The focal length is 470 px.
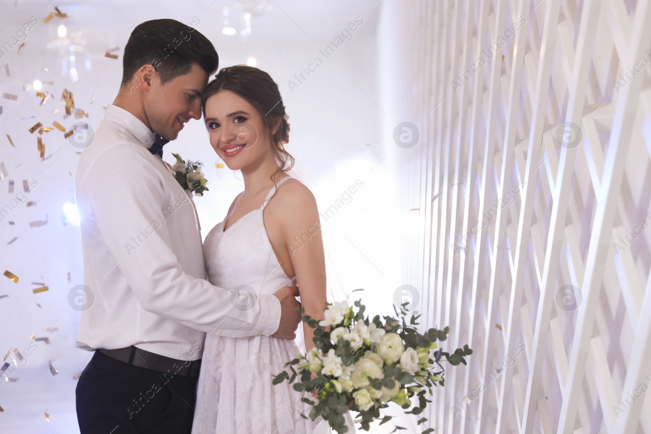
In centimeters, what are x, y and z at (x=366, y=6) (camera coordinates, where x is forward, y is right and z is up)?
(429, 37, 192)

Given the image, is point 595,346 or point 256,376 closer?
point 595,346

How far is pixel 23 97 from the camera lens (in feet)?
15.0

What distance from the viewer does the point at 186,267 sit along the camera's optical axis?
1538 millimetres

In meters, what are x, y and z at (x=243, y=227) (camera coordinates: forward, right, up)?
(1.58, -0.27, -0.04)

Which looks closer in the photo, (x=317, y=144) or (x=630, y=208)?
(x=630, y=208)

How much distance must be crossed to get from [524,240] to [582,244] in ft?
0.46

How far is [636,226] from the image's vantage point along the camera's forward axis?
2.67 feet

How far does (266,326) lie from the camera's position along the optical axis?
1.44 m

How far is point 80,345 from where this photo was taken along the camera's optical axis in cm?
147

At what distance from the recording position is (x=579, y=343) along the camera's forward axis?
85 cm

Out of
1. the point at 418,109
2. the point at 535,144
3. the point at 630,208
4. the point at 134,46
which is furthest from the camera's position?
the point at 418,109

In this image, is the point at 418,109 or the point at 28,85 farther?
the point at 28,85

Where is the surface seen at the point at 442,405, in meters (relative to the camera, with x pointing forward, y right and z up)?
(2.06, 0.51, -0.83)

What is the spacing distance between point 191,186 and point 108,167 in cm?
56

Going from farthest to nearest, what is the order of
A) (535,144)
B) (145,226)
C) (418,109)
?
(418,109) → (145,226) → (535,144)

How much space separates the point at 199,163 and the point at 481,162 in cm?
128

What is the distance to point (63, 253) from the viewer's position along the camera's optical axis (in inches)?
180

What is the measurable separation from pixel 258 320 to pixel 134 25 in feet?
13.6

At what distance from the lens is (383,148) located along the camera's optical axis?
4.76 metres

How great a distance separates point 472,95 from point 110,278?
1340mm

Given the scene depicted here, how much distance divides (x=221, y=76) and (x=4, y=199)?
4031mm

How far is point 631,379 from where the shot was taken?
710 mm
